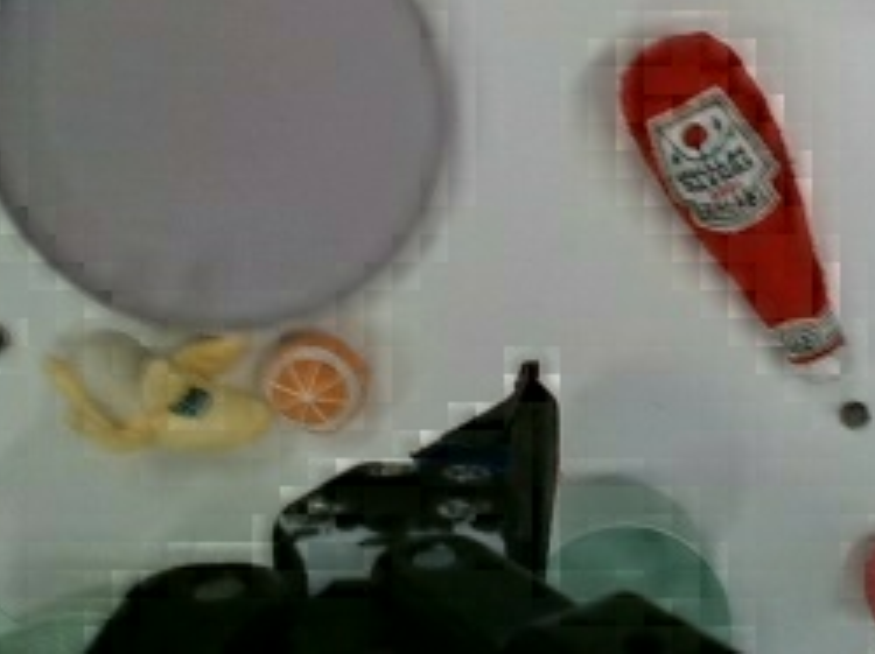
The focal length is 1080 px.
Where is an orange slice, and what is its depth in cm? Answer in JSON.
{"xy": [313, 368], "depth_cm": 55.8}
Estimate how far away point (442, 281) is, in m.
0.580
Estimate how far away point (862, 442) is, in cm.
57.0
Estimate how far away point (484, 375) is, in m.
0.575
